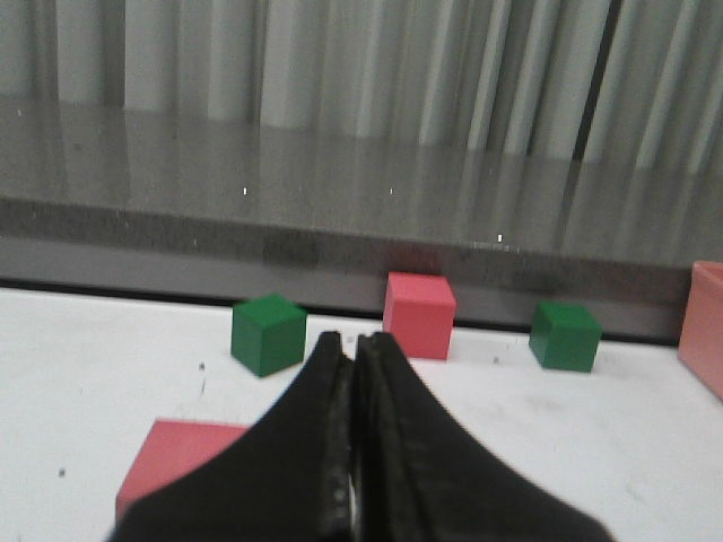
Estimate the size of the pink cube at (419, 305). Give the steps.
True size ≈ 8.1 cm
Edge pixels: (414, 355), (423, 276)
Size in pixels = √((423 - 414)² + (355 - 276)²) = 80 px
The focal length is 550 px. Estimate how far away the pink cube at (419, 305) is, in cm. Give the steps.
Distance from the camera = focal length · true size / size in pixels = 550 · 8.1 / 80 = 55.7 cm
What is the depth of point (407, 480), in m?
0.070
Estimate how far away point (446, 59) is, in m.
1.080
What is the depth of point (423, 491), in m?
0.064
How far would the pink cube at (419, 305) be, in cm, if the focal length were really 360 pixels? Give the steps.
Distance from the camera = focal length · true size / size in pixels = 360 · 8.1 / 80 = 36.5 cm
